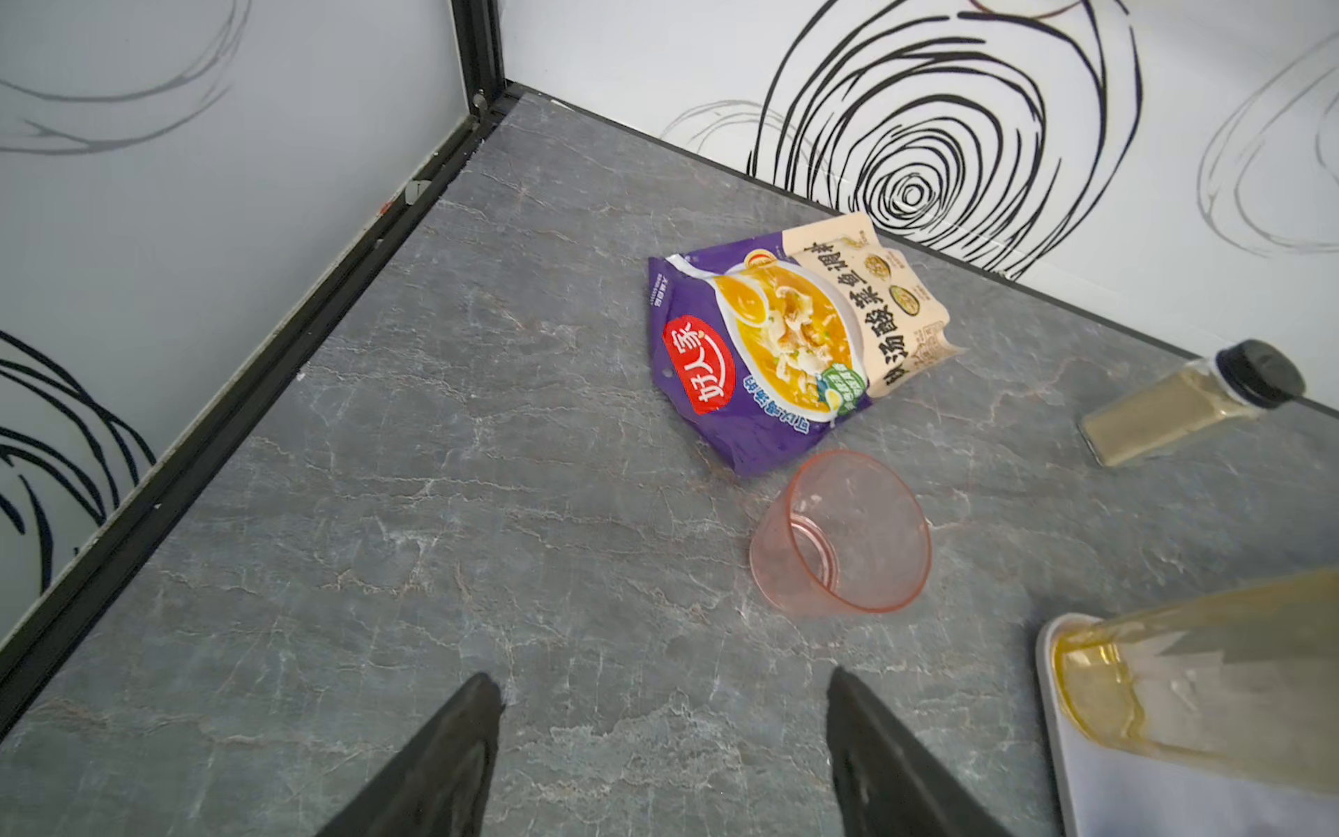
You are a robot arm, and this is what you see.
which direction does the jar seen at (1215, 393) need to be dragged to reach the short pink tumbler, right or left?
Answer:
left
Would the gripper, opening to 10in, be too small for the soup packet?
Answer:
no
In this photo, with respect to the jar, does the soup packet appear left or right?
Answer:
left
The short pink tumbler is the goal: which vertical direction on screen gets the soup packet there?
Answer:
down
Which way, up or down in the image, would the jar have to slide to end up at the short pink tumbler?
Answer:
down
